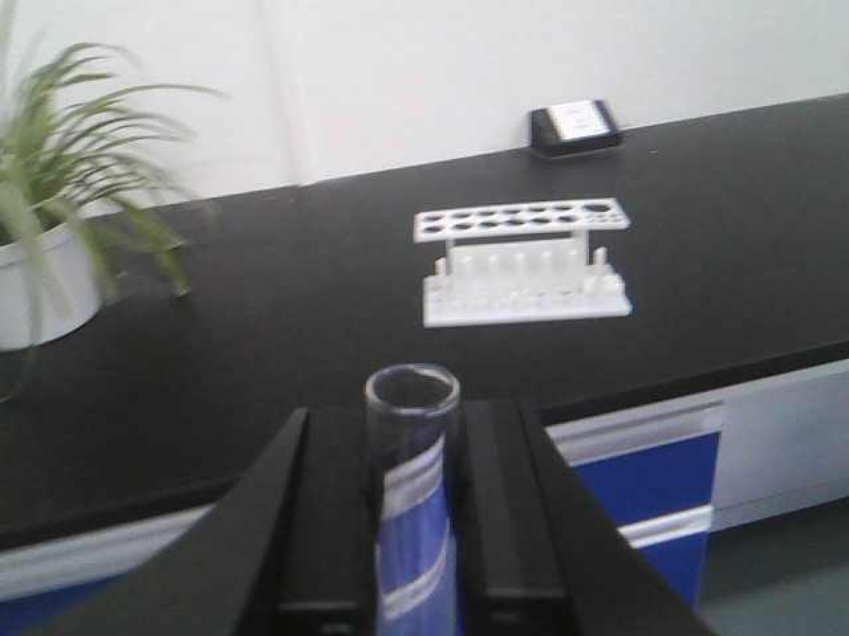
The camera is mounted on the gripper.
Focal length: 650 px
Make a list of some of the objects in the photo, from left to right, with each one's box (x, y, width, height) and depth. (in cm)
white tube rack: [414, 197, 217, 130]; 72.6 cm
black electronic device: [529, 99, 93, 60]; 119.0 cm

